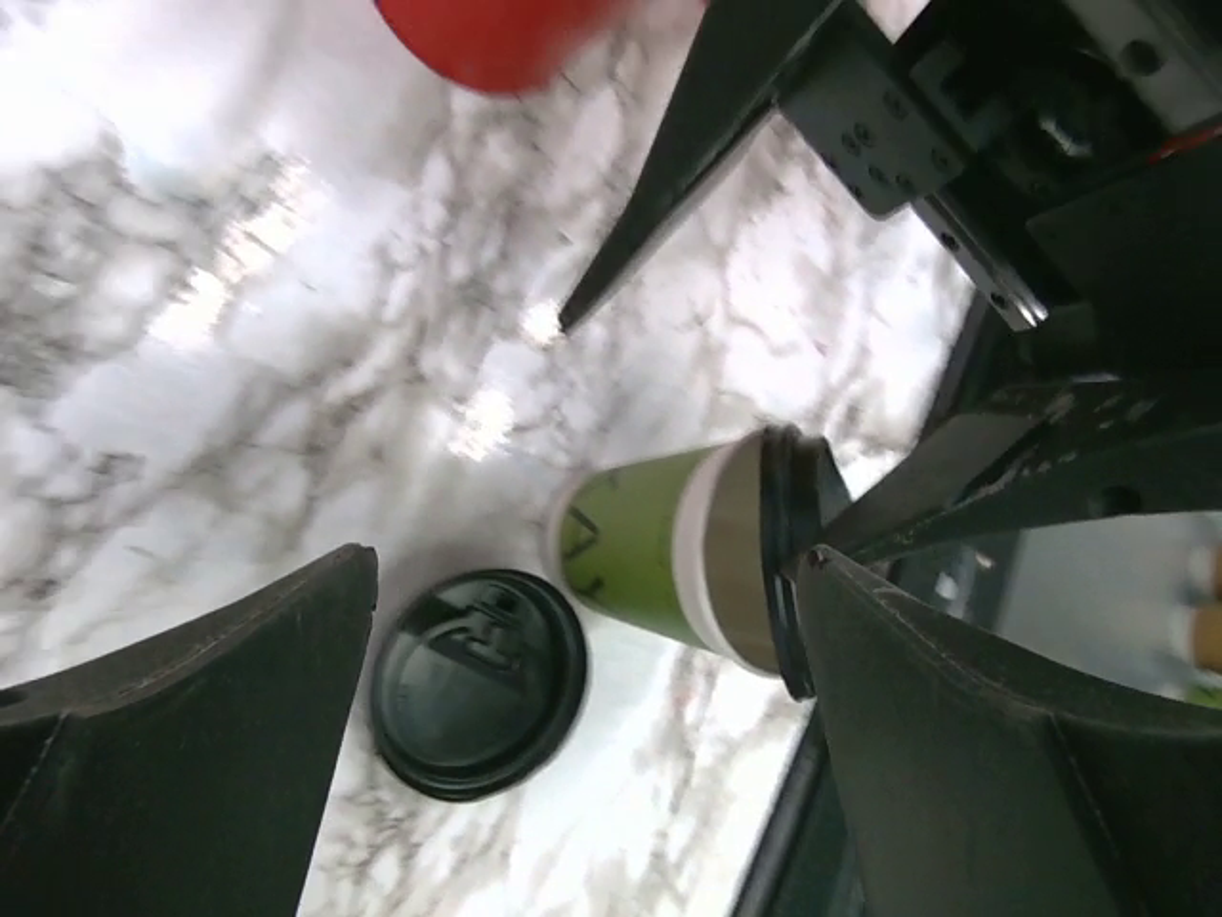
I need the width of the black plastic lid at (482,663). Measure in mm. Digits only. 88
